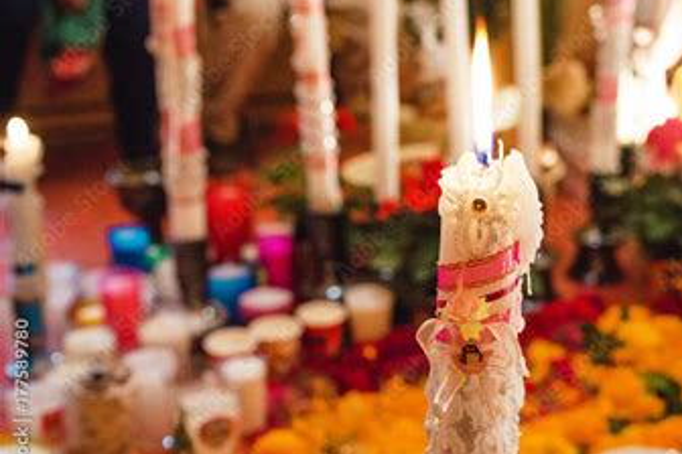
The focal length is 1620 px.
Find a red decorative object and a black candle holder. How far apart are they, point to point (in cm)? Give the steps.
Red decorative object: pixel (230, 217), depth ≈ 161.8 cm
Black candle holder: pixel (325, 254), depth ≈ 153.8 cm
Offset in the image plane ≈ 10.9 cm
Depth offset = 161.8 - 153.8 = 8.0 cm
Distance = sqrt(offset in the image plane^2 + depth offset^2) = sqrt(10.9^2 + 8.0^2) = 13.5 cm
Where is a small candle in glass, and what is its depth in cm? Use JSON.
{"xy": [153, 396], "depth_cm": 134.7}
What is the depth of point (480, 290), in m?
0.91
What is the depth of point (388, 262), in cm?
150.9
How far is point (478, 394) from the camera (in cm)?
93.9
